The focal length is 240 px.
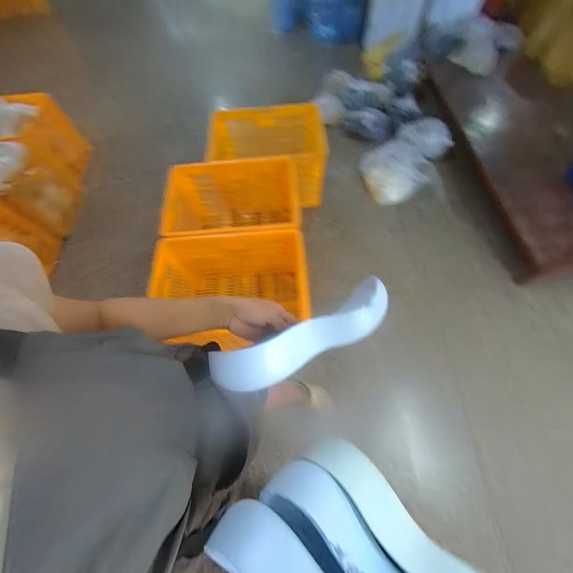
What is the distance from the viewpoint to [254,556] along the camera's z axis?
0.228 m

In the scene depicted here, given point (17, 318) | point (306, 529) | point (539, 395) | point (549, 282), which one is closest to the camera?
point (17, 318)

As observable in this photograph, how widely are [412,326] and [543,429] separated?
2.553 ft

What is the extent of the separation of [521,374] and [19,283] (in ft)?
6.084

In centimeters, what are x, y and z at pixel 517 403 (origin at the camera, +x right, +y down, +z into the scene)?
(113.8, 57.8, 120.2)

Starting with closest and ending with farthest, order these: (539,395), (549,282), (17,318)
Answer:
(17,318)
(539,395)
(549,282)

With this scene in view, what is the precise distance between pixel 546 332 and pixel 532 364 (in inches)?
7.93

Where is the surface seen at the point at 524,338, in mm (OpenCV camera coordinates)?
(1297, 283, 1329)

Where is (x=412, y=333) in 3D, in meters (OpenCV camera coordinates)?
(0.711, 0.266, 1.380)

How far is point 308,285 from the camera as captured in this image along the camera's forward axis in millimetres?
1466

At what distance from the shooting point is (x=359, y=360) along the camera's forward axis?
4.158 feet

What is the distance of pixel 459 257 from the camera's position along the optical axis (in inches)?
58.88

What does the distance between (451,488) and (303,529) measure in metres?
1.275

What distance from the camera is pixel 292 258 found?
1.337 meters

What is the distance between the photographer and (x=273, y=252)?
4.262 ft

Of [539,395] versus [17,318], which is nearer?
[17,318]

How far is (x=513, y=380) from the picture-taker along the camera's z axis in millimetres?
1256

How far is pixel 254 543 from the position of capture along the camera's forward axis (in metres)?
0.236

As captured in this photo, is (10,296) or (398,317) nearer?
(10,296)

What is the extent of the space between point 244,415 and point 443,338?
1348 mm

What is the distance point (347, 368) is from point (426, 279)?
735 mm

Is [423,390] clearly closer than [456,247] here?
Yes

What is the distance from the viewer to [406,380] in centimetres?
127.2
